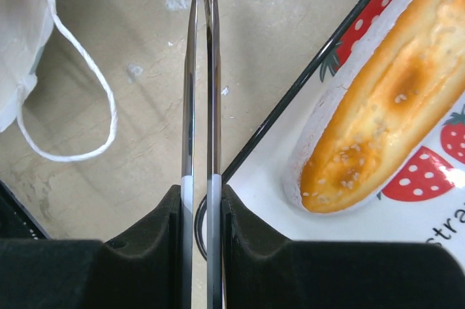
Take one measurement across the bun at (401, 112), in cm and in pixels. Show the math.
True size: about 5.7 cm
Edge pixels: (354, 78), (428, 131)
Size in the image = sqrt((428 - 354)^2 + (131 - 78)^2) = 91 px
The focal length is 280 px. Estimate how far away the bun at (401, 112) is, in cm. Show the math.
Depth = focal length * true size / size in the image = 280 * 5.7 / 91 = 17.5 cm
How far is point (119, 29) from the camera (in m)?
0.252
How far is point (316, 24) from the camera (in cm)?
22.2
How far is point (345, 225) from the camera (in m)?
0.229
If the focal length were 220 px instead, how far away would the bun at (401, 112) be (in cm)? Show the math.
Depth = focal length * true size / size in the image = 220 * 5.7 / 91 = 13.8 cm
